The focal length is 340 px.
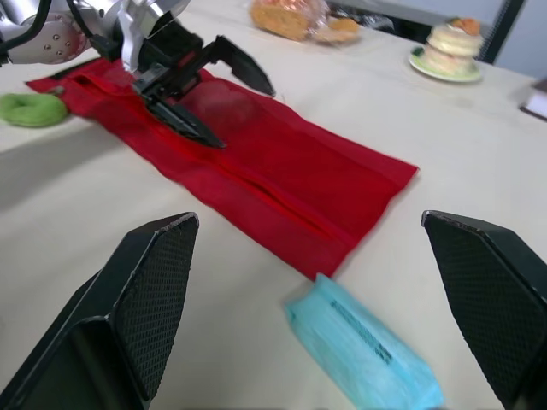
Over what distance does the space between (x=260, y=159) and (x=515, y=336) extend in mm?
291

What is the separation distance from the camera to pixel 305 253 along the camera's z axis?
10.66 inches

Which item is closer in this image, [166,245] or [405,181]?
[166,245]

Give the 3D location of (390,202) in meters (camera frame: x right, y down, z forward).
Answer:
(0.111, -0.002, 0.319)

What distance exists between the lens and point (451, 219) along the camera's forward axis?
86mm

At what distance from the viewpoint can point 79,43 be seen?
1.028 ft

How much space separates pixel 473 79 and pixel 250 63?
0.381 m

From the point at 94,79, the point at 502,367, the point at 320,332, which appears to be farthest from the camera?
the point at 94,79

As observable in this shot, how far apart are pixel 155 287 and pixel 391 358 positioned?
0.544ft

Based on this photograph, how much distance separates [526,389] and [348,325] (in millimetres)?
146

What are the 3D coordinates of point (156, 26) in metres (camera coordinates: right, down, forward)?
(-0.098, -0.149, 0.277)

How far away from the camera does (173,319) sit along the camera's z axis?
80 mm

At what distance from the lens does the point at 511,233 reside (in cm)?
7.4

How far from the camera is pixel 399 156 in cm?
37.0

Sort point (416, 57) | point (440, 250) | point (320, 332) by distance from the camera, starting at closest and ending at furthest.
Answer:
point (440, 250) < point (320, 332) < point (416, 57)

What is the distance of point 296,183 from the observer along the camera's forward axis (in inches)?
12.60

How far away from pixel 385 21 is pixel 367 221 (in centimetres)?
50.1

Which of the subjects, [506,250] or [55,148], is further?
[55,148]

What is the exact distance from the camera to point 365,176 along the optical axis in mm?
338

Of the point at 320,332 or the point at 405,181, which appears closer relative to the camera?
the point at 320,332

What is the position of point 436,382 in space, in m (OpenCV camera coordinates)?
(0.093, 0.101, 0.188)

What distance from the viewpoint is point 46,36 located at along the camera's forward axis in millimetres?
288

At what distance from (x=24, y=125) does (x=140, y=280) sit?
0.413m
